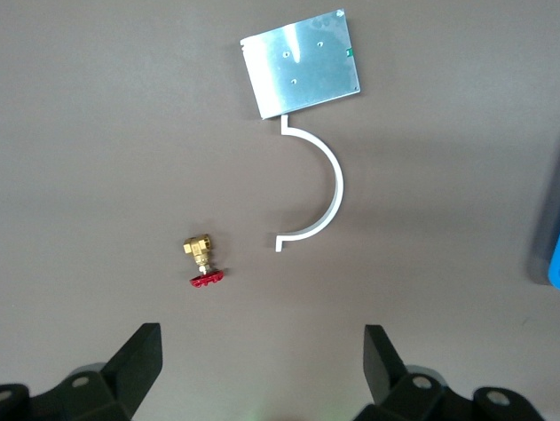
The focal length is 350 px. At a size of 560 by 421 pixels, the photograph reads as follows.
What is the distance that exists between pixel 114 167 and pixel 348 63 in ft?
1.189

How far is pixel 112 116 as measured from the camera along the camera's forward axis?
19.34 inches

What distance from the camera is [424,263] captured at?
0.539 metres

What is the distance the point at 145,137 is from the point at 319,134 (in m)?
0.250

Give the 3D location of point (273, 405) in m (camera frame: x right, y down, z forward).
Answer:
(-0.011, 0.361, 0.629)

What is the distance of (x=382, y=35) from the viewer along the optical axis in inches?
17.64

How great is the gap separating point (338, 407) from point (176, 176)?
0.503 meters

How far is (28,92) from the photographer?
1.593 ft

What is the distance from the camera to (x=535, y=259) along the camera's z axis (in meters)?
0.530

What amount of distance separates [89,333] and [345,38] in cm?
61.8

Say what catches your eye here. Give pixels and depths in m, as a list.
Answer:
- brass valve (202,258): 0.525 m
- white curved bracket (339,185): 0.484 m
- silver plate (301,63): 0.426 m

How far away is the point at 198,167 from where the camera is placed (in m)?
0.508

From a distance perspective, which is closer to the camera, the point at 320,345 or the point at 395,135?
the point at 395,135

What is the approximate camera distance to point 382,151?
491mm

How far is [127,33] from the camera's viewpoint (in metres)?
0.459

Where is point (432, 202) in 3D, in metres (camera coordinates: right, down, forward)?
(0.228, -0.013, 0.510)

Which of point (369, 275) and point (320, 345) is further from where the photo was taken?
point (320, 345)
